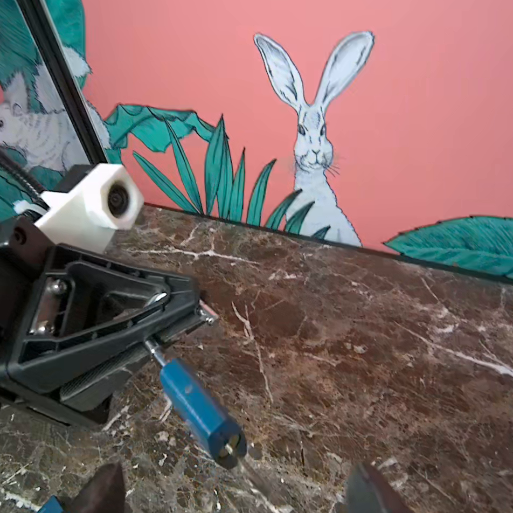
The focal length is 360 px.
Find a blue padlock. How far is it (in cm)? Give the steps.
Position in the image: (201, 410)
Edges: (161, 368), (240, 459)
Span in pixels = √((240 − 161)² + (459 − 368)²) = 121 px
Actual span ≈ 4.3 cm
Depth = focal length × actual span ÷ span in pixels = 360 × 4.3 ÷ 121 = 12.8 cm
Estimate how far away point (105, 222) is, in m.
0.229
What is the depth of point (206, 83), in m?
0.602
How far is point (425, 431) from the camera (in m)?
0.367
